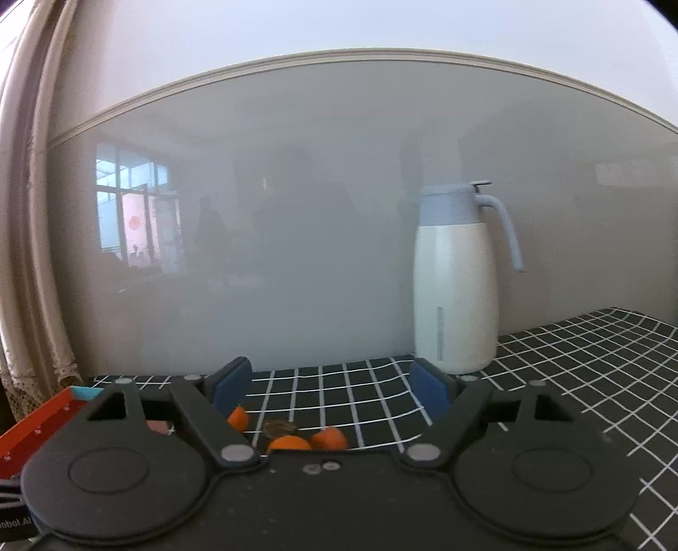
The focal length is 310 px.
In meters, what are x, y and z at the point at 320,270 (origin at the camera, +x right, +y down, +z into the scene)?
(-0.021, -0.031, 0.513)

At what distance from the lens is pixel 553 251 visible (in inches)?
20.42

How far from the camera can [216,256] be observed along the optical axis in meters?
0.51

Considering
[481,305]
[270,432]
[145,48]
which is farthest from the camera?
[145,48]

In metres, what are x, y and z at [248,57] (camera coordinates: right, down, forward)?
(-0.160, -0.439, 0.463)

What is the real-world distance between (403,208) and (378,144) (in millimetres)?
118

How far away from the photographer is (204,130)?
0.47 metres

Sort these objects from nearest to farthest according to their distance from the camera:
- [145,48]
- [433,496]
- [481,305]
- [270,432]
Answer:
[433,496] → [270,432] → [481,305] → [145,48]

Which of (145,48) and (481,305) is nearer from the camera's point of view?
(481,305)

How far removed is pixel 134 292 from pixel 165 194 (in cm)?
19.1

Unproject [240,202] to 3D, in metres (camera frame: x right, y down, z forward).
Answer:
(-0.154, -0.145, 0.495)

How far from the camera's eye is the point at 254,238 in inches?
19.83

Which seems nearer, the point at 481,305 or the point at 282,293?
the point at 481,305

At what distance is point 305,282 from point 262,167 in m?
0.21

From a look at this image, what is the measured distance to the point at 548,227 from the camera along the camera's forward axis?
0.51 metres

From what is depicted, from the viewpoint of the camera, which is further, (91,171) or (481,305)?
(91,171)

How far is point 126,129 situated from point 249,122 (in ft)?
0.86

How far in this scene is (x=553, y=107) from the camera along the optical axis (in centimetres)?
47.4

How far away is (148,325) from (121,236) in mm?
179

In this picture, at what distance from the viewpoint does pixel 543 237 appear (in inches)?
20.26

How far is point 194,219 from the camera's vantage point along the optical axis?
0.50 meters

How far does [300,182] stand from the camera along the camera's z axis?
0.49 meters

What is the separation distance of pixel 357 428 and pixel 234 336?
286mm
